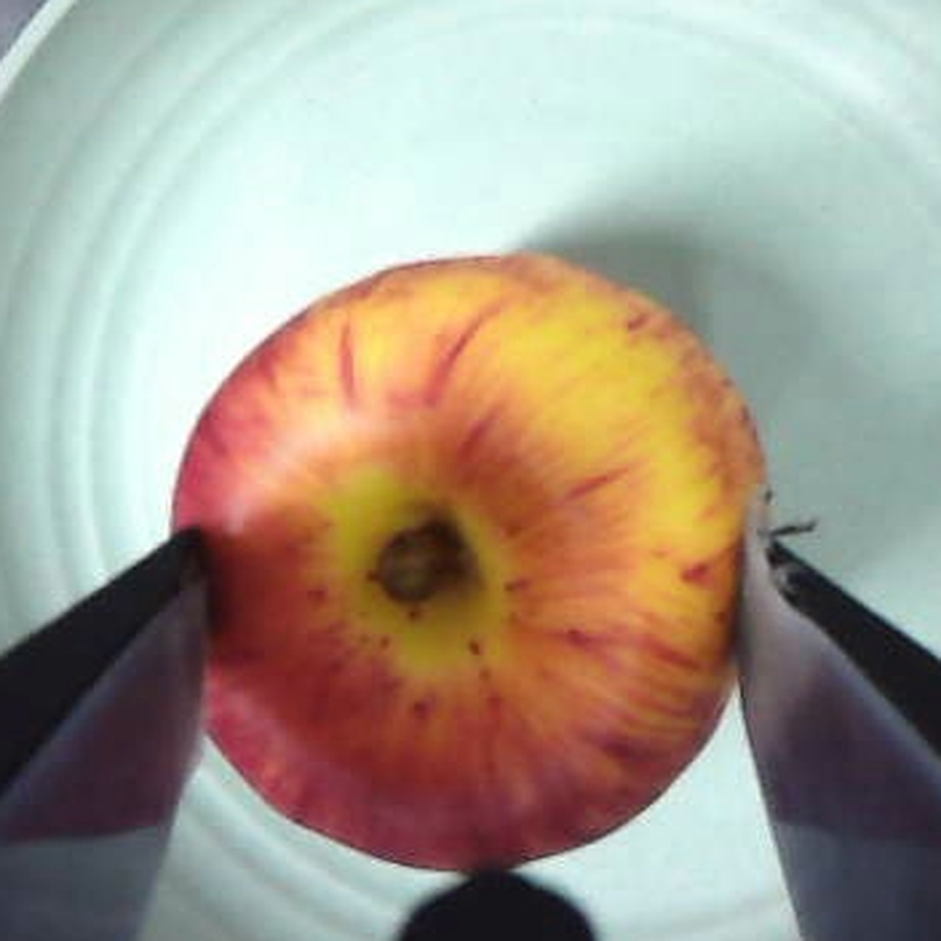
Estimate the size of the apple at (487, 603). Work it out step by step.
Real span ~ 6.1 cm
Opposite edges: (430, 263), (530, 857)
Span in pixels = sqrt((530 - 430)**2 + (857 - 263)**2) = 602 px
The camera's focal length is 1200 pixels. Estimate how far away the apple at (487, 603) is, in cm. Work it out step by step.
Depth = focal length * real span / span in pixels = 1200 * 6.1 / 602 = 12.2 cm
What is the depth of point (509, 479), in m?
0.120
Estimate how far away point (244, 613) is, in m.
0.123
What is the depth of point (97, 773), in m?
0.100
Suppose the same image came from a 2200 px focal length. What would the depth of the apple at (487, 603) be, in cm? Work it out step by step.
Depth = focal length * real span / span in pixels = 2200 * 6.1 / 602 = 22.3 cm
